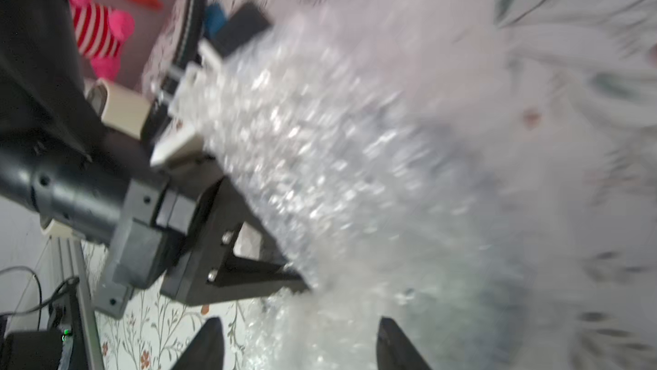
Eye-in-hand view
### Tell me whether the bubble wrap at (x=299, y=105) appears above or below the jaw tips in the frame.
In the frame, the bubble wrap at (x=299, y=105) is above the jaw tips.

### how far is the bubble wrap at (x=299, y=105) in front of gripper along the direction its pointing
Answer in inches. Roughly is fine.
Still 2 inches.

